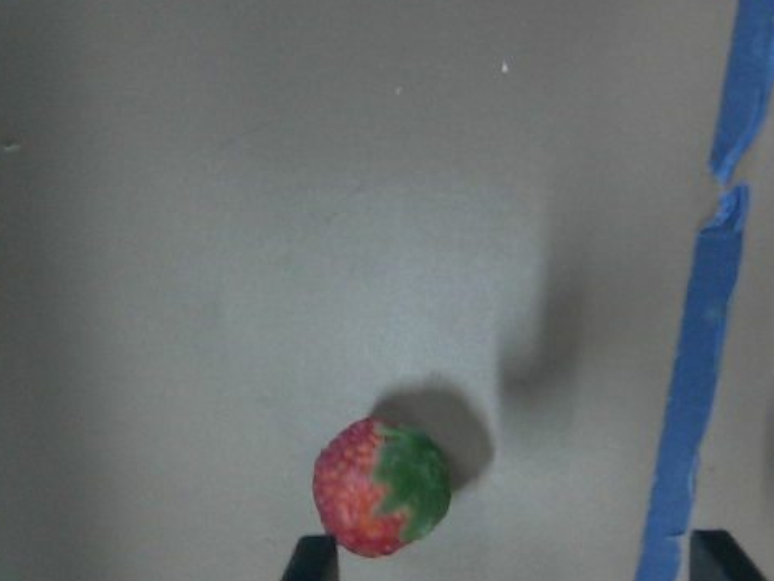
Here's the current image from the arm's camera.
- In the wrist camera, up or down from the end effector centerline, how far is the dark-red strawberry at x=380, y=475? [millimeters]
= 15 up
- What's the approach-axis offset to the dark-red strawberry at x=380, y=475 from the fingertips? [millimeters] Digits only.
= 13
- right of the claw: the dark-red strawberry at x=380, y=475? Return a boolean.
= false
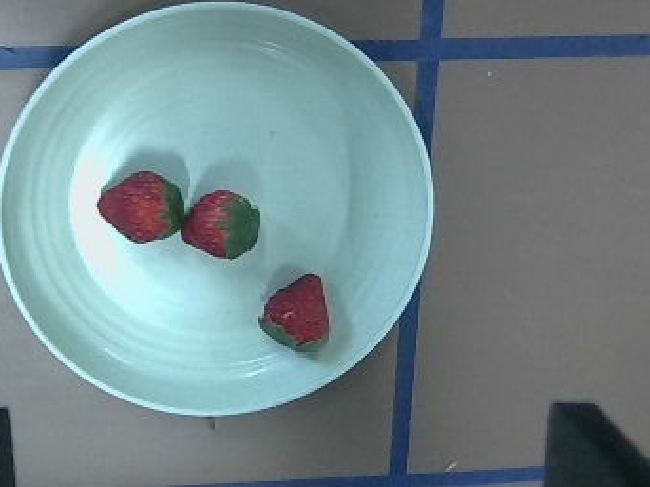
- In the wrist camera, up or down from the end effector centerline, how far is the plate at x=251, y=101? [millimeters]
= 34 up
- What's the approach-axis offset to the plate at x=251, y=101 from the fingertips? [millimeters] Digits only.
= 254
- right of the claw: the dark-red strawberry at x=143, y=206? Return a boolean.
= false
